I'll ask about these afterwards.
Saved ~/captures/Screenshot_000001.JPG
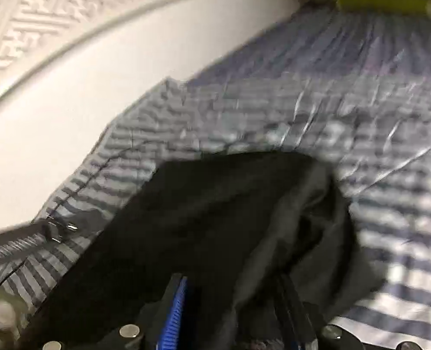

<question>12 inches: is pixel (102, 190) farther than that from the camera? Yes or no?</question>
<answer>yes</answer>
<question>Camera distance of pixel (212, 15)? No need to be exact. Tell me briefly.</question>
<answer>Approximately 28 inches.</answer>
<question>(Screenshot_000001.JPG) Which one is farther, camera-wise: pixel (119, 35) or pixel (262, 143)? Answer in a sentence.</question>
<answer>Pixel (119, 35) is further away.</answer>
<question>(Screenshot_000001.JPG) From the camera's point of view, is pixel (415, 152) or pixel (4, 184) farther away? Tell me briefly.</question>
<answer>pixel (4, 184)</answer>
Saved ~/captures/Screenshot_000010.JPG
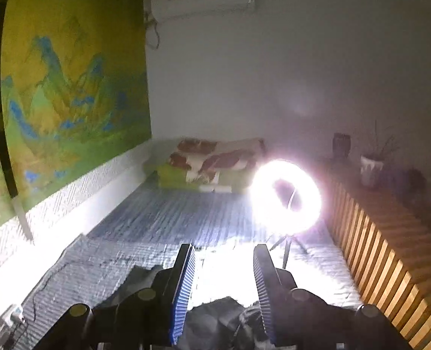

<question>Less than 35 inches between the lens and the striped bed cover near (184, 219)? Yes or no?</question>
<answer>no</answer>
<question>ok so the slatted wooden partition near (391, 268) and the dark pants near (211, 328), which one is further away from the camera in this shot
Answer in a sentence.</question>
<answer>It would be the dark pants.</answer>
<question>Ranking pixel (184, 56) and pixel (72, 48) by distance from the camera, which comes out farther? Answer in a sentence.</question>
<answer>Pixel (184, 56) is more distant.</answer>
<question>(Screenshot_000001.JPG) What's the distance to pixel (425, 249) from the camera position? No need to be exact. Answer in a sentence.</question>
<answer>The depth is 6 inches.</answer>
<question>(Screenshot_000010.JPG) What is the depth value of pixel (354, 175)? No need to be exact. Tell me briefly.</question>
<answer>43 inches.</answer>
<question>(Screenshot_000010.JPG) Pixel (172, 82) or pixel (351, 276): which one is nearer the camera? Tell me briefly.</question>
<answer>Pixel (351, 276), by the look of it.</answer>
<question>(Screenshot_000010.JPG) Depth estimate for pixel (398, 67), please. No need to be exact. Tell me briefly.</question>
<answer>Estimated at 61 inches.</answer>
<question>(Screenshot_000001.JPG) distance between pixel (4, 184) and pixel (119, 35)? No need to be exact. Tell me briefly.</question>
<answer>About 15 inches apart.</answer>
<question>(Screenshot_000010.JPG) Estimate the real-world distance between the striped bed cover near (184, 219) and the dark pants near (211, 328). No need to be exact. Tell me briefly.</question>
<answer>32 inches or so.</answer>
